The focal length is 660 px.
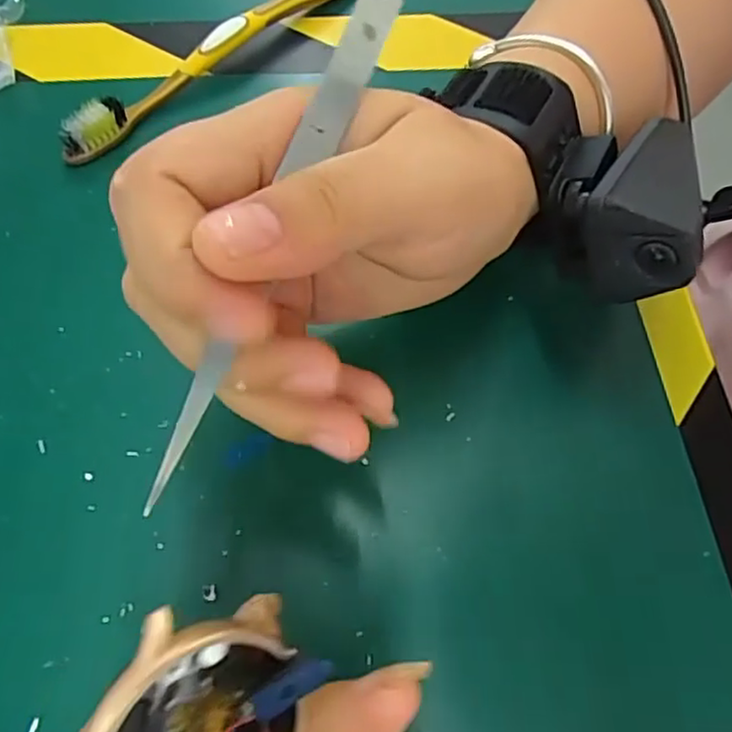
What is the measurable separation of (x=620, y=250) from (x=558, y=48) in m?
0.081

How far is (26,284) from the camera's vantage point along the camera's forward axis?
0.794 feet

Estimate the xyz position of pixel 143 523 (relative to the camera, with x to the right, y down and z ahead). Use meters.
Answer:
(-0.070, 0.048, 0.211)

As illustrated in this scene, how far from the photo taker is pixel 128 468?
217 mm

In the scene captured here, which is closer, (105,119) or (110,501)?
(110,501)

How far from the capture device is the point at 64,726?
7.38 inches

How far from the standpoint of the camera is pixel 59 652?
7.68 inches

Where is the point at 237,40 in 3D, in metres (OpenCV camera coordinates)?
(-0.058, -0.146, 0.281)

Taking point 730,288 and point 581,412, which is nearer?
point 581,412

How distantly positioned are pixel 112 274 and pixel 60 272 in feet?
0.064

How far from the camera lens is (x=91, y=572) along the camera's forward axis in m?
0.204

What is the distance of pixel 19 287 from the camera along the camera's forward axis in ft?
0.789

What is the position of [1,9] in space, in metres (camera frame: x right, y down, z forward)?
(-0.169, -0.166, 0.286)

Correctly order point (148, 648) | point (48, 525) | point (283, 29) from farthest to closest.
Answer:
1. point (283, 29)
2. point (48, 525)
3. point (148, 648)

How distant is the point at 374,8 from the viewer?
0.149m

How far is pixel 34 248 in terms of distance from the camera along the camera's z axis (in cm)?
24.8

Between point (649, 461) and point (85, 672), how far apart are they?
20.3 centimetres

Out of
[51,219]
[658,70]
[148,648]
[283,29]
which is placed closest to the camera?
[148,648]

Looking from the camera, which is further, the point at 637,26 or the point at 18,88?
the point at 18,88

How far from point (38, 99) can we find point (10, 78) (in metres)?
0.014

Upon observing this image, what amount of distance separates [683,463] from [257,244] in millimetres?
171

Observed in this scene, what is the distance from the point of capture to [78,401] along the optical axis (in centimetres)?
22.6

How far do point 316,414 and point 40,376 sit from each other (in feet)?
0.417
